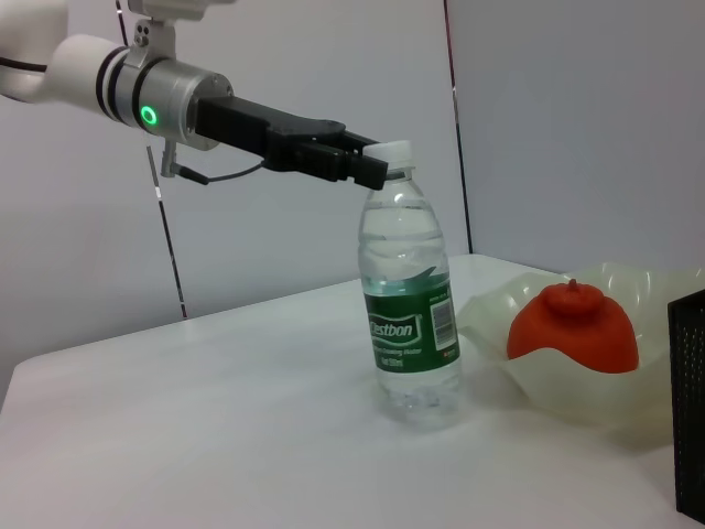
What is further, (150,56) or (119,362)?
(119,362)

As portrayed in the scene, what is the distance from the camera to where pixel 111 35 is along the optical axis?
759 mm

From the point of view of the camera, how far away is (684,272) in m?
0.533

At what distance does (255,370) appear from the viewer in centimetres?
62.1

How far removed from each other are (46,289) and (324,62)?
0.432 m

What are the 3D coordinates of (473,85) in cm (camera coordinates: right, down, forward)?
(14.5, -23.2, 86.0)

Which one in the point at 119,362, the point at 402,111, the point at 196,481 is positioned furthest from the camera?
the point at 402,111

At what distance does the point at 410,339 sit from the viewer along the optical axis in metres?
0.449

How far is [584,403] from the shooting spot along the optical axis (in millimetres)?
422

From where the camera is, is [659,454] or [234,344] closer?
[659,454]

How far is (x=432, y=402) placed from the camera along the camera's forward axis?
18.23 inches

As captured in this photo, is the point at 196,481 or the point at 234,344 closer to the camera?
the point at 196,481

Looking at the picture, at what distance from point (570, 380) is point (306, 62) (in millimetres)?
570

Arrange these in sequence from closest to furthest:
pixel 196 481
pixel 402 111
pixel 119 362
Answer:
pixel 196 481 < pixel 119 362 < pixel 402 111

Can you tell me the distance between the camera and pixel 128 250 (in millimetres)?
812

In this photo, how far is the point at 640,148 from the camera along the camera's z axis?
62.9cm

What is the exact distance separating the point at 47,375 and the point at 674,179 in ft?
2.097

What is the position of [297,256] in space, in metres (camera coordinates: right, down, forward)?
(-0.082, -0.013, 0.883)

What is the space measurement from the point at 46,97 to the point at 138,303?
37.0cm

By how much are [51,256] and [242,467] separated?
464mm

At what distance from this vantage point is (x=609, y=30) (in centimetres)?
63.2

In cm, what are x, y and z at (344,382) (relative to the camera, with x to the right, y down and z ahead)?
(-1.3, 9.8, 56.0)

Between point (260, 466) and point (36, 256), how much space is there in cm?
47.9
